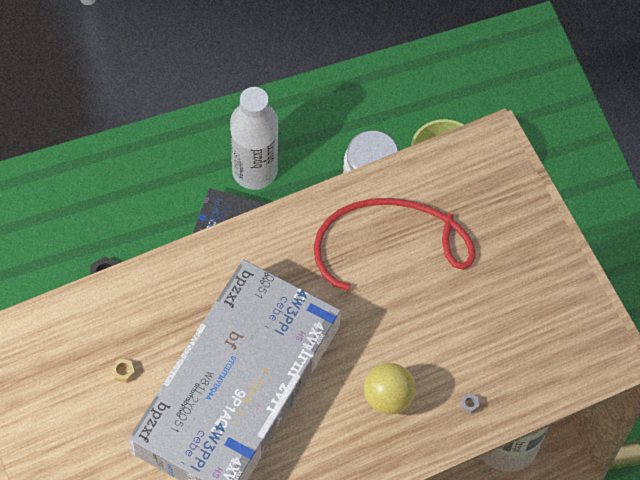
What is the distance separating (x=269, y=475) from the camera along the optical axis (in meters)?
1.384

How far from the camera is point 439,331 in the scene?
4.721ft

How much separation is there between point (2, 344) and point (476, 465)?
474 millimetres

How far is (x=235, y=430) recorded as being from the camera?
4.463ft

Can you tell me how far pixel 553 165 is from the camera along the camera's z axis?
6.831ft

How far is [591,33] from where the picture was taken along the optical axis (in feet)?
10.037

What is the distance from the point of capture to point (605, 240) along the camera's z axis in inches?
80.45

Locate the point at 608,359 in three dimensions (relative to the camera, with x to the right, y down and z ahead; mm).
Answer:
(229, 95, 1433)

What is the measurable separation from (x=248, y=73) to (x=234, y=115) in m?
1.061

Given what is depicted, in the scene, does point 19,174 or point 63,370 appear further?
point 19,174

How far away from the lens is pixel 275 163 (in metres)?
2.032

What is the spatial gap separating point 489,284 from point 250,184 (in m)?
0.636

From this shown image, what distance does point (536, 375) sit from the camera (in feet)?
4.677

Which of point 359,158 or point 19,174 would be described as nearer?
point 359,158

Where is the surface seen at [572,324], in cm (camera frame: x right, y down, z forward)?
(20.2, 6.8, 144.5)

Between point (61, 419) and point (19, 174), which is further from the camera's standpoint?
point (19, 174)

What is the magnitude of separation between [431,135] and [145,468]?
0.731 metres

